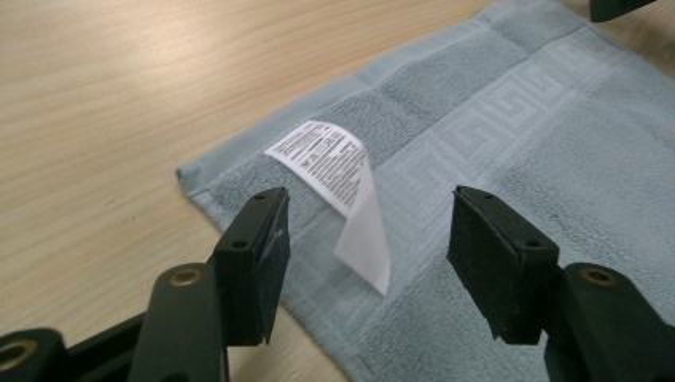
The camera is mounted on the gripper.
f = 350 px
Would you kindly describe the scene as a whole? A blue-grey towel with a woven geometric border lies on a light wood-grain surface. A white printed label attached to the towel curls upward between two black gripper fingers.
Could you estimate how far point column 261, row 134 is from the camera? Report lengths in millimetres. The camera is 170 millimeters from point column 261, row 134.
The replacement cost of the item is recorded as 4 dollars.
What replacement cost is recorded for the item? The recorded replacement cost is 4 dollars.
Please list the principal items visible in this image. Towel, white label, wooden surface, black gripper fingers
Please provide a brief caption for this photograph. Gripper above a blue-grey towel
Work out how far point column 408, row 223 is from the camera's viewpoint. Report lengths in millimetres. That's 161 millimeters.
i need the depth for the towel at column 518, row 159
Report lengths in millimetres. Close to 197 millimeters.
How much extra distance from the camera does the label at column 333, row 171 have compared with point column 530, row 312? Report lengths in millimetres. Looks like 88 millimeters.
